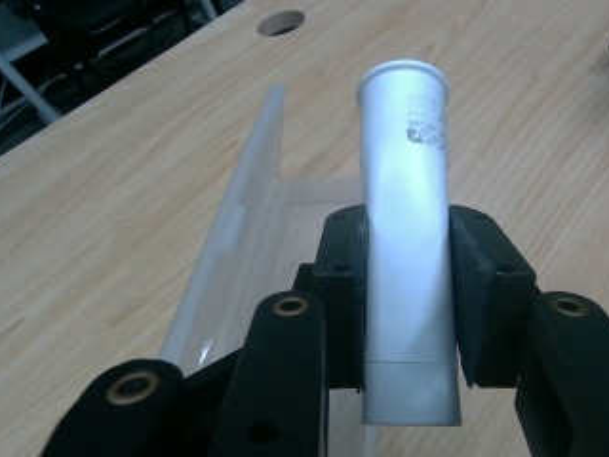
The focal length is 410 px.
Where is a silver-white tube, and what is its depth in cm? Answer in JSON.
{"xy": [406, 237], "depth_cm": 9.5}
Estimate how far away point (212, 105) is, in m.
0.35
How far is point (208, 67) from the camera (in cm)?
39.1
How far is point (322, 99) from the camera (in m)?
0.33
